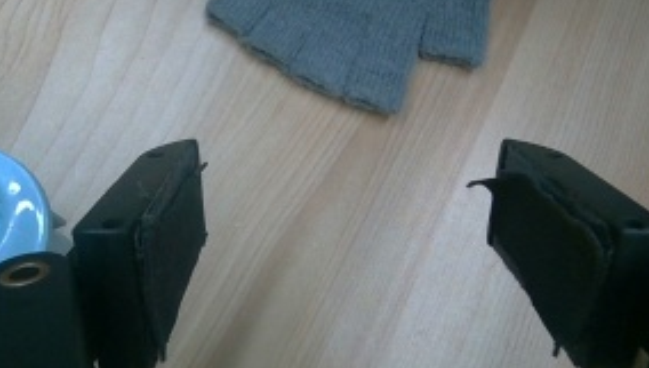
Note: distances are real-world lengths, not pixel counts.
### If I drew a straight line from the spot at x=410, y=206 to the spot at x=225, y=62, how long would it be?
97 millimetres

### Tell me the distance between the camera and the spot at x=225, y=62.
207 millimetres

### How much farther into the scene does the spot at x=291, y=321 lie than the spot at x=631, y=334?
102 millimetres

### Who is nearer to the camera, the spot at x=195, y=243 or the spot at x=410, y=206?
The spot at x=195, y=243

